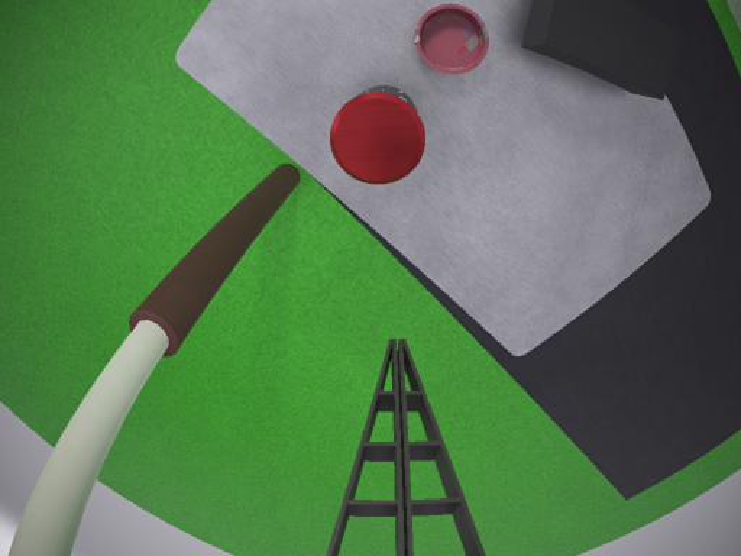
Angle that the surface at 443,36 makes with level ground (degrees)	0
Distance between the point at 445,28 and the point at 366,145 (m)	0.165
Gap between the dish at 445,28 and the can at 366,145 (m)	0.035
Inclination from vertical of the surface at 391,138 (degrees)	90
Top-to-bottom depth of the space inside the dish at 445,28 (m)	0.016
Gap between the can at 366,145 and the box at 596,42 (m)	0.122
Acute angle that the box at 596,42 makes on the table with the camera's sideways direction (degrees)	10
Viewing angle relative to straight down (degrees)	31
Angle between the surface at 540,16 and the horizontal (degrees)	90
